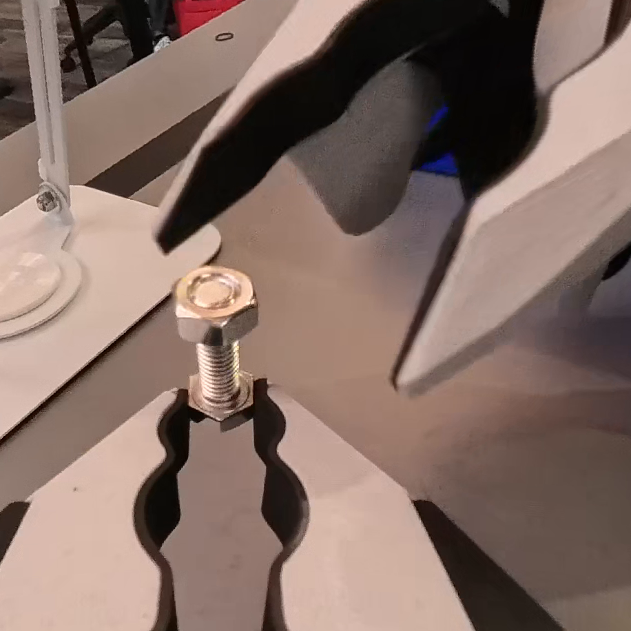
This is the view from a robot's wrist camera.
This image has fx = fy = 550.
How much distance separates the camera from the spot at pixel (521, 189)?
The photo places the spot at pixel (521, 189) at a depth of 0.092 m.

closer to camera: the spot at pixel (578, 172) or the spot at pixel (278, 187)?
Of the spot at pixel (578, 172) and the spot at pixel (278, 187), the lower depth value goes to the spot at pixel (578, 172).

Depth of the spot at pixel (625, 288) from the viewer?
The camera's distance to the spot at pixel (625, 288) comes out to 0.305 m.

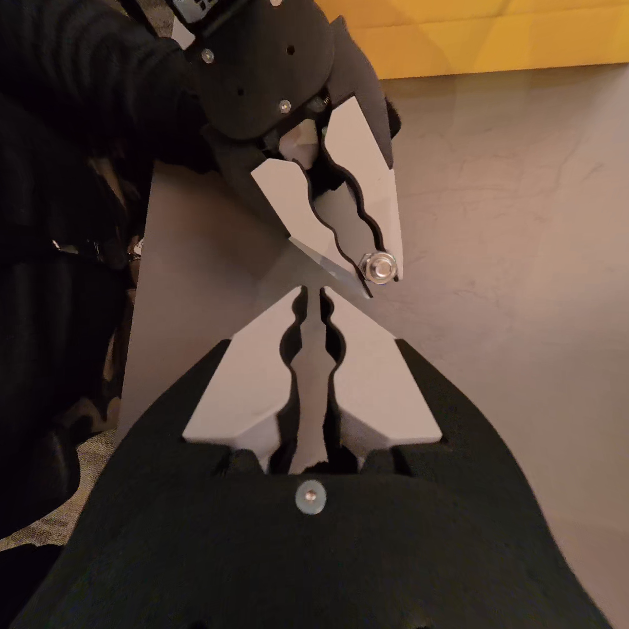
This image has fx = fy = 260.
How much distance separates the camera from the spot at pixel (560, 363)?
The photo places the spot at pixel (560, 363) at a depth of 0.219 m.

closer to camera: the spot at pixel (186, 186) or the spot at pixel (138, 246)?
Of the spot at pixel (186, 186) and the spot at pixel (138, 246), the lower depth value goes to the spot at pixel (186, 186).

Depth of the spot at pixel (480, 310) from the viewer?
The camera's distance to the spot at pixel (480, 310) comes out to 0.229 m.

